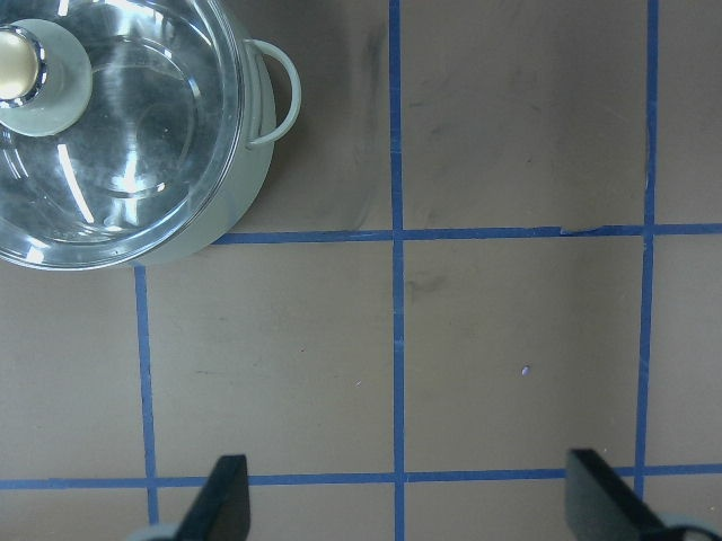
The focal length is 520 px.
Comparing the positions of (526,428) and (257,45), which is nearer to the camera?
(257,45)

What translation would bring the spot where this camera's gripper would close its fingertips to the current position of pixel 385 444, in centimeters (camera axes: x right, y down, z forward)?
(0.6, 11.4, 35.2)

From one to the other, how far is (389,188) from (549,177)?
5.88 inches

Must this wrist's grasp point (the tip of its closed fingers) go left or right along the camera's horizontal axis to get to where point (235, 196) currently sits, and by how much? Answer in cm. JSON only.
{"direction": "left", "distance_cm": 10.9}

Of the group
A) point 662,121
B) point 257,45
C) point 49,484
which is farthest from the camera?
point 49,484

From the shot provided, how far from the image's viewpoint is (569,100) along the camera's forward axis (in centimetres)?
47.8

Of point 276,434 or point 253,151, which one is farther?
point 276,434

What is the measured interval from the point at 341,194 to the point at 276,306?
12.2cm

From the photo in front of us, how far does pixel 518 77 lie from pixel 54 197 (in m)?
0.390

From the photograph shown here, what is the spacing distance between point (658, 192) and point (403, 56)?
269mm

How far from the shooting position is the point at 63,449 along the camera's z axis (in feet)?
1.678

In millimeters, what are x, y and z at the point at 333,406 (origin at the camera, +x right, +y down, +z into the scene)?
(-34, 136, 507)

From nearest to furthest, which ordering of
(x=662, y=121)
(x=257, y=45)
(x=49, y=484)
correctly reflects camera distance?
(x=257, y=45)
(x=662, y=121)
(x=49, y=484)

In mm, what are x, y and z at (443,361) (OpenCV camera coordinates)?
(73, 91, 503)

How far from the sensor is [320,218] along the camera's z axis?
488mm

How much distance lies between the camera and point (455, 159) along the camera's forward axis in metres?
0.483

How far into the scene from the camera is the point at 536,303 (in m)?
0.498

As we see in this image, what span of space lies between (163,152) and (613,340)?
0.430 meters

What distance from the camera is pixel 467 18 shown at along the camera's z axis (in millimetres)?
469

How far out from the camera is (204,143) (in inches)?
13.63

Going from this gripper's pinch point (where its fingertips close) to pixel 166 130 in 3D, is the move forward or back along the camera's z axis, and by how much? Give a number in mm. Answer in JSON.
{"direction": "forward", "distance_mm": 184}

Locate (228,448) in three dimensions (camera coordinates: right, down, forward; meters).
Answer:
(-0.137, 0.178, 0.512)

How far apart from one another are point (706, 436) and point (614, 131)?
0.314m

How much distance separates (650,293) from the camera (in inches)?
19.58

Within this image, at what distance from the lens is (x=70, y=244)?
0.336 metres

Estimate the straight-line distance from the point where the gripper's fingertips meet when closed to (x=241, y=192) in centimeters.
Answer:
28.3
